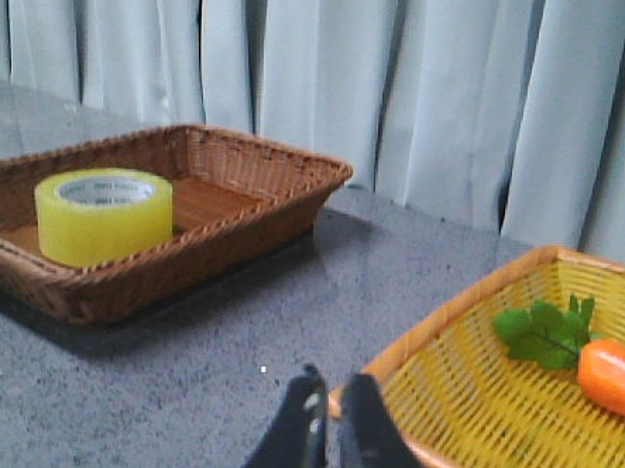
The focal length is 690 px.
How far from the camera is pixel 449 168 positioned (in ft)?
2.379

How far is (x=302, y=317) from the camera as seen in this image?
53.7cm

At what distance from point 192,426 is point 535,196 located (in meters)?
0.425

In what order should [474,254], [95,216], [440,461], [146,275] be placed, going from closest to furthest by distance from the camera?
[440,461] < [146,275] < [95,216] < [474,254]

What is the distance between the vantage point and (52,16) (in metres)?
1.069

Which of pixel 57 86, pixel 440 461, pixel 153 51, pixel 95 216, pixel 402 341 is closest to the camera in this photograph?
pixel 440 461

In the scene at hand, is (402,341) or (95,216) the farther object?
(95,216)

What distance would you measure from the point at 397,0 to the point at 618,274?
392 millimetres

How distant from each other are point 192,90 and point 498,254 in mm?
482

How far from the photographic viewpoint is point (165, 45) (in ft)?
3.044

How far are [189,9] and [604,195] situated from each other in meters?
0.554

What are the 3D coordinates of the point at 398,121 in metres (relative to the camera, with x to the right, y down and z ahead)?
(0.097, -0.126, 0.774)

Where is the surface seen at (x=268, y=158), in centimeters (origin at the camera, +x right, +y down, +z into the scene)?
(-4.6, -7.9, 72.7)

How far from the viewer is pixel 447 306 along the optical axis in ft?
1.399

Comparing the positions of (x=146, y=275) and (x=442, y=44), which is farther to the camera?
(x=442, y=44)

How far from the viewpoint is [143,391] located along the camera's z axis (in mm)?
443

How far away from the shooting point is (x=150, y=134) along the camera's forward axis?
0.748 metres

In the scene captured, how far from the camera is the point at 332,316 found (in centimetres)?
54.3

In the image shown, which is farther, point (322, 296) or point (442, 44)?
point (442, 44)

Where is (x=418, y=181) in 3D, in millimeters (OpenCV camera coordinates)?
(116, -58, 753)

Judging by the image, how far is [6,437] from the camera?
397 millimetres

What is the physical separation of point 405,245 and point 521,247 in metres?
0.120

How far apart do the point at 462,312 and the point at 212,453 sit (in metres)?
0.173
